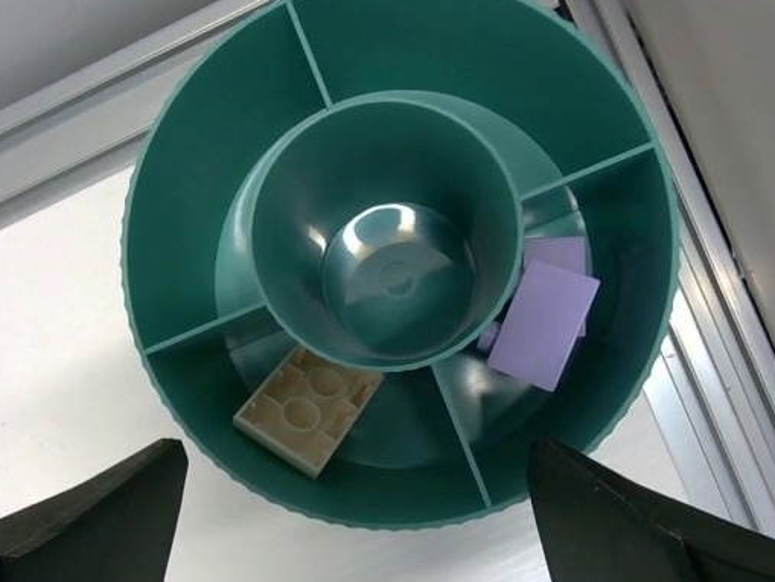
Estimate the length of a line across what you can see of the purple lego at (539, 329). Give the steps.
Real size ≈ 3.3 cm
Edges: (519, 378), (565, 270)
Size in the image = sqrt((565 - 519)^2 + (378 - 270)^2) = 117 px
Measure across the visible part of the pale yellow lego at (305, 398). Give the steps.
Real size ≈ 3.1 cm
Edges: (270, 375), (349, 427)
Size in the image = sqrt((349 - 270)^2 + (427 - 375)^2) = 95 px
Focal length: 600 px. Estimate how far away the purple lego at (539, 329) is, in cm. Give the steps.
Distance from the camera = focal length * real size / size in the image = 600 * 3.3 / 117 = 16.9 cm
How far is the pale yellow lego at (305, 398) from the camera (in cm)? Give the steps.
Distance from the camera = focal length * real size / size in the image = 600 * 3.1 / 95 = 19.6 cm
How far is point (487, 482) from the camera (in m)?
0.173
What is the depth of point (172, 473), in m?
0.139
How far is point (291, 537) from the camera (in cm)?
25.8
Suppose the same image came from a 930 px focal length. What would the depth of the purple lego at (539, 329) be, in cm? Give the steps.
Distance from the camera = focal length * real size / size in the image = 930 * 3.3 / 117 = 26.2 cm
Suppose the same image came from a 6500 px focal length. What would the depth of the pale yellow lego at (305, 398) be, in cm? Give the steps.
Distance from the camera = focal length * real size / size in the image = 6500 * 3.1 / 95 = 212.1 cm
